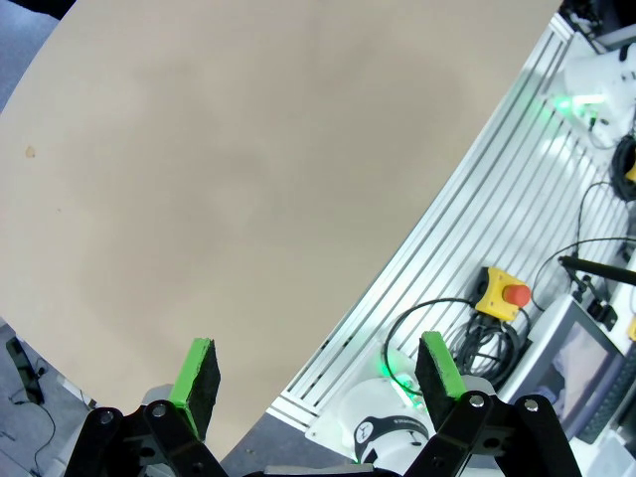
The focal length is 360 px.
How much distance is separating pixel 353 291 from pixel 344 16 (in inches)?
14.35

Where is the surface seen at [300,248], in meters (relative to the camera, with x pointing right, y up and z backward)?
(-0.021, -0.005, -0.446)

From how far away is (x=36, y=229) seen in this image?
404 mm

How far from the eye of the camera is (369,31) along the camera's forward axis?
1.360ft

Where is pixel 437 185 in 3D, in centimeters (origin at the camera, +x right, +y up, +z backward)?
(15.8, 7.9, -45.2)

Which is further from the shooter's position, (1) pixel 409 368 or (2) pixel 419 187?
(1) pixel 409 368

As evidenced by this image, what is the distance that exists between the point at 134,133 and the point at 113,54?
0.125 m

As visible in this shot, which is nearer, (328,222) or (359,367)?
(328,222)

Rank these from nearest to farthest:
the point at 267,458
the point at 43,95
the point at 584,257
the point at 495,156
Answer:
the point at 43,95 < the point at 495,156 < the point at 584,257 < the point at 267,458

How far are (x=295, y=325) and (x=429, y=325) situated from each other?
0.292 m

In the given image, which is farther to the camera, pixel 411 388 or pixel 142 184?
pixel 411 388

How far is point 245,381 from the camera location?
463mm

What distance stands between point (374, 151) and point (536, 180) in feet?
1.320

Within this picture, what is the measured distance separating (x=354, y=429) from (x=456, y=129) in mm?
485

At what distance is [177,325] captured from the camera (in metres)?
0.443

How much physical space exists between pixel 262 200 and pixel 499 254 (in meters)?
0.461

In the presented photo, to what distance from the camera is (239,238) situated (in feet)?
1.433

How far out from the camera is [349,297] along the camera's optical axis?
0.461 meters

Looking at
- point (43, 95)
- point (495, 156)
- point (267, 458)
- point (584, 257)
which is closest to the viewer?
point (43, 95)

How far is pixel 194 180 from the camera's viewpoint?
42.1 centimetres

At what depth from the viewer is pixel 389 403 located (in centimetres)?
54.5

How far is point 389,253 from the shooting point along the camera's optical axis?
1.500 feet

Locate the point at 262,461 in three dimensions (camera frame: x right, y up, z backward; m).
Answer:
(-0.241, -0.952, -1.381)
